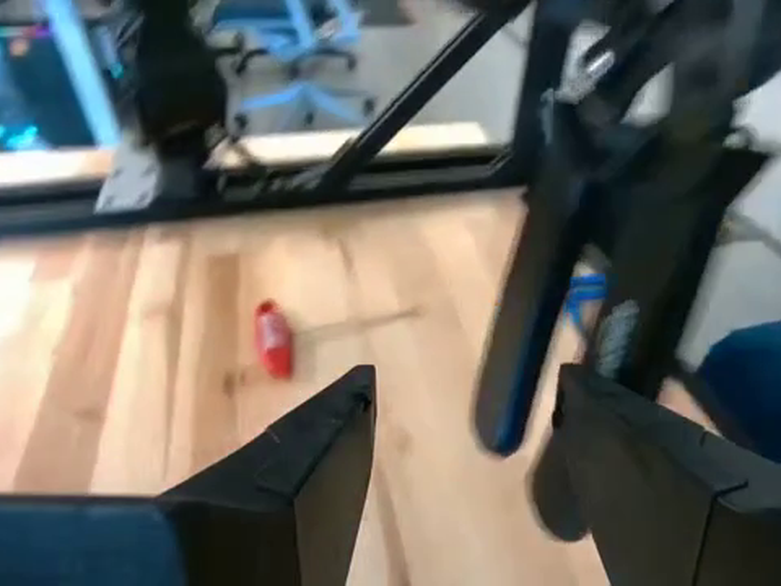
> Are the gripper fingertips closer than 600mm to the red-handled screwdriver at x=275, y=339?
Yes.
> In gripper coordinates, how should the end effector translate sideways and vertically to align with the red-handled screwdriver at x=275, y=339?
Left 123mm, down 108mm.
